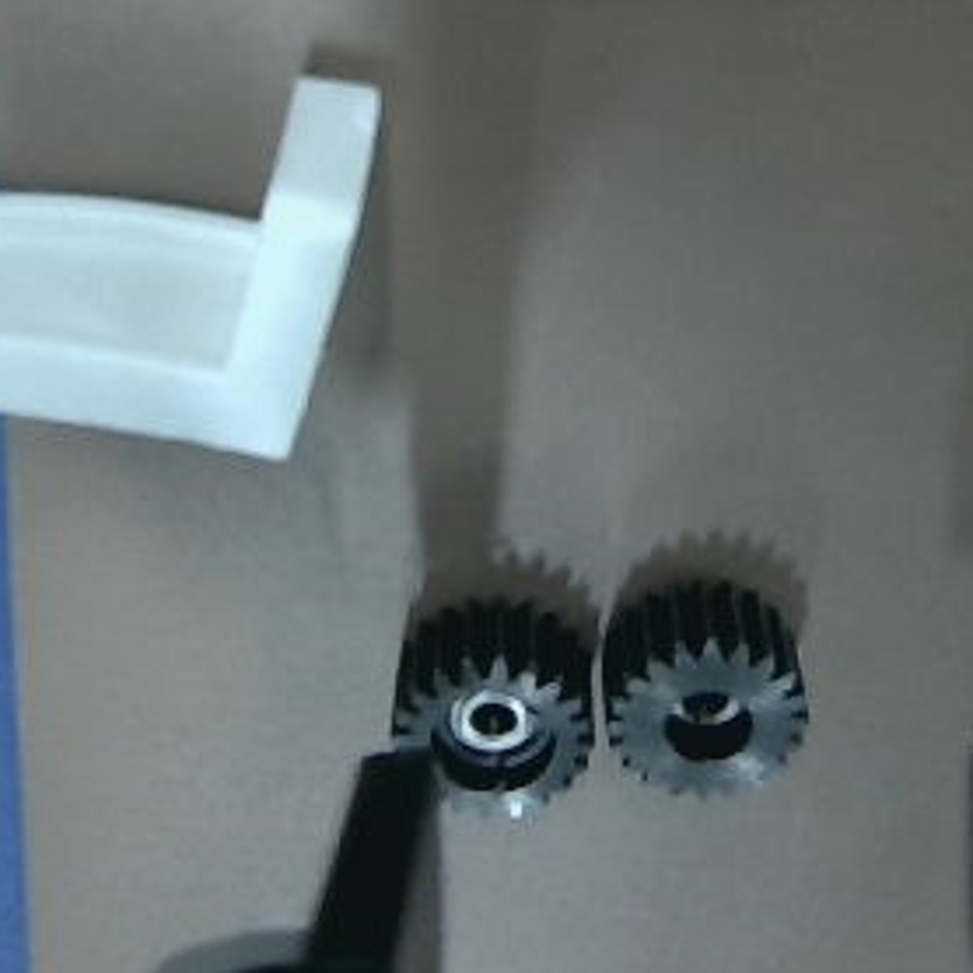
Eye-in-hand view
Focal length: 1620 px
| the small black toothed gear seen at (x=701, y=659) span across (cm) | 2 |
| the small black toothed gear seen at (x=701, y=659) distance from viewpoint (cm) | 17 |
